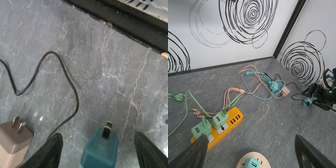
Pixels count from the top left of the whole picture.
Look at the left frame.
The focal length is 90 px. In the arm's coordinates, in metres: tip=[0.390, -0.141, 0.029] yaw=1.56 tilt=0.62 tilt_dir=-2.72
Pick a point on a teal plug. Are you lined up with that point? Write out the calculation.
Teal plug: pixel (99, 150)
Going straight down, the gripper lands at: (97, 136)
Gap right in the picture ≈ 0.006 m
Gap up in the picture ≈ -0.003 m
Picture right, in the arm's axes = (cos(yaw), sin(yaw)) = (cos(1.56), sin(1.56)) = (0.011, 1.000)
Picture up, in the arm's axes = (-sin(yaw), cos(yaw)) = (-1.000, 0.011)
Move = gap right × picture right + gap up × picture up = 0.006 × (0.011, 1.000) + (-0.003) × (-1.000, 0.011) = (0.003, 0.006) m
New position = tip + move = (0.390, -0.141) + (0.003, 0.006) = (0.393, -0.135) m
Length of the move = √(0.003² + 0.006²) = 0.007 m
Lined up (within 0.02 m)? 0.007 < 0.02, so yes
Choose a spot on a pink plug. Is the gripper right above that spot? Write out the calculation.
Pink plug: pixel (10, 142)
Going straight down, the gripper lands at: (97, 136)
Gap right in the picture ≈ -0.107 m
Gap up in the picture ≈ -0.014 m
Picture right, in the arm's axes = (cos(yaw), sin(yaw)) = (cos(1.56), sin(1.56)) = (0.011, 1.000)
Picture up, in the arm's axes = (-sin(yaw), cos(yaw)) = (-1.000, 0.011)
Move = gap right × picture right + gap up × picture up = -0.107 × (0.011, 1.000) + (-0.014) × (-1.000, 0.011) = (0.013, -0.107) m
New position = tip + move = (0.390, -0.141) + (0.013, -0.107) = (0.403, -0.248) m
Length of the move = √(0.013² + (-0.107)²) = 0.108 m
Lined up (within 0.02 m)? 0.108 ≥ 0.02, so no
